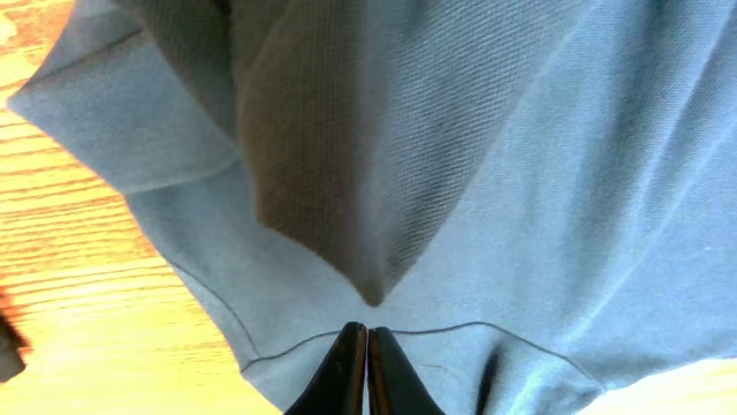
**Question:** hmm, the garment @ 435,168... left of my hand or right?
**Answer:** That's right.

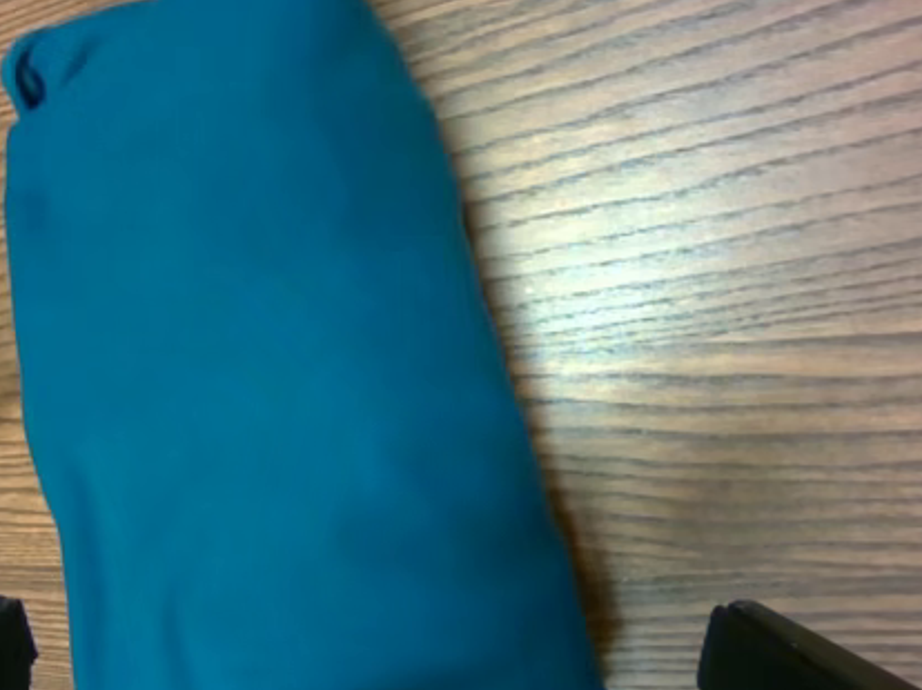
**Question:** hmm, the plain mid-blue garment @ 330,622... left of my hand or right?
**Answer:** That's left.

